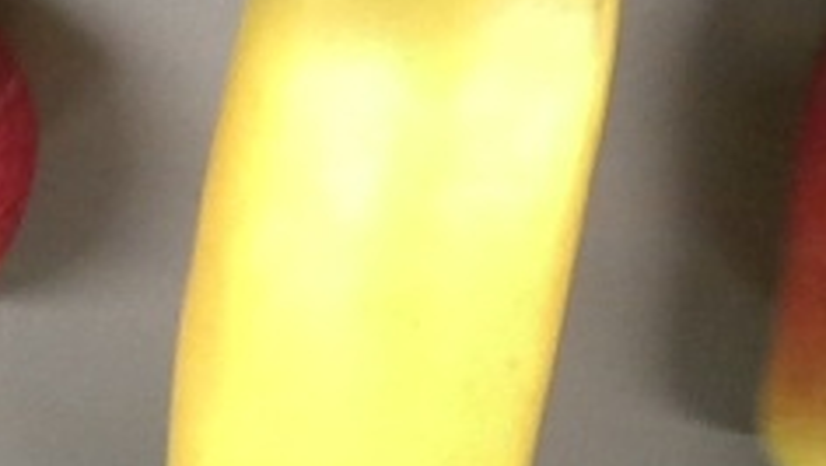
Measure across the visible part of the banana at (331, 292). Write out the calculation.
Actual size ~ 3.6 cm
Endpoints: (189, 270), (559, 328)
Size in pixels = sqrt((559 - 189)**2 + (328 - 270)**2) = 375 px
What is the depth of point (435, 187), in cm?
11.9
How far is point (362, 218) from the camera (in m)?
0.120
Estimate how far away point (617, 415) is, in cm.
28.8
